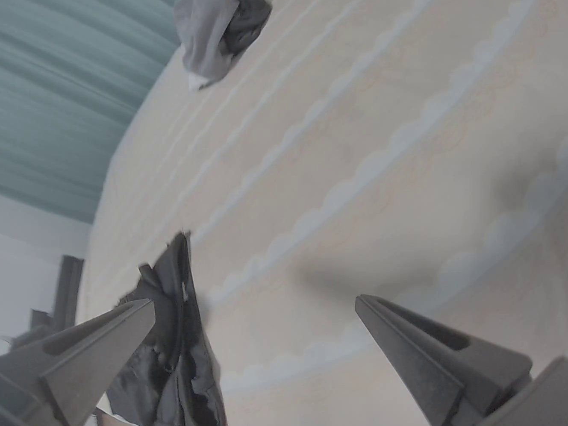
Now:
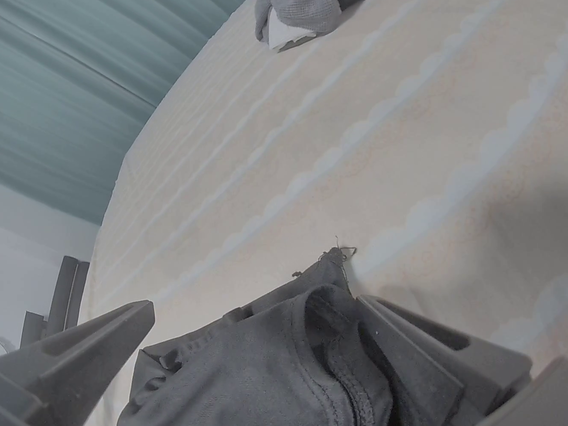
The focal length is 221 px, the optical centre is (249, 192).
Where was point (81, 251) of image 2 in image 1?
[78, 249]
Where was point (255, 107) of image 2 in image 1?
[177, 139]
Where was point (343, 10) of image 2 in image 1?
[232, 58]
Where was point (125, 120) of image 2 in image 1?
[110, 125]
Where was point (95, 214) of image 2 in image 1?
[89, 215]
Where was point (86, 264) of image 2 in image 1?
[82, 263]
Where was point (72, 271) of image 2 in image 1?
[70, 269]
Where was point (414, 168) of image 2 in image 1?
[215, 191]
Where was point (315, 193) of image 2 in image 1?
[184, 203]
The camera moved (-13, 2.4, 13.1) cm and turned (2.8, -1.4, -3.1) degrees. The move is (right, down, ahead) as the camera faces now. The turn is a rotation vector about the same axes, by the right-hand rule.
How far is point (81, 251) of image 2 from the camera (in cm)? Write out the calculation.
Match in image 1: (78, 249)
Lens distortion: too large to triangulate
Estimated depth ~ 191.5 cm
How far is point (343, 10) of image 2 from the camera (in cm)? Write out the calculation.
Match in image 1: (232, 58)
Lens distortion: too large to triangulate
Estimated depth ~ 22.8 cm
